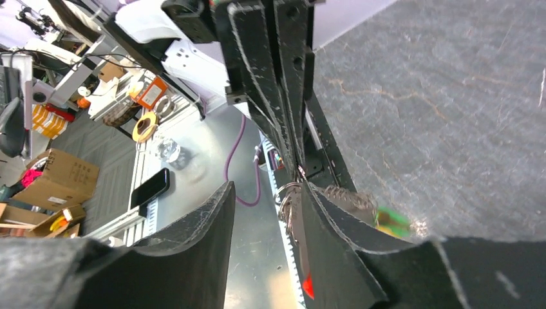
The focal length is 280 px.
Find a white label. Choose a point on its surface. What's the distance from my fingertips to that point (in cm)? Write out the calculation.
Where the fingertips would meet: at (268, 188), depth: about 14.9 cm
White label: at (154, 91), depth: about 100.6 cm
Forward = object depth - fingertip depth = 100.6 - 14.9 = 85.7 cm
Right of the fingertips: about -42.6 cm
Down from the fingertips: about -24.8 cm
Straight-line distance = sqrt(forward^2 + right^2 + down^2) = sqrt(85.7^2 + (-42.6)^2 + (-24.8)^2) = 98.9 cm
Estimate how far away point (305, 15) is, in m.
0.177
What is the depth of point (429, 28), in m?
0.569
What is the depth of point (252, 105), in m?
0.236
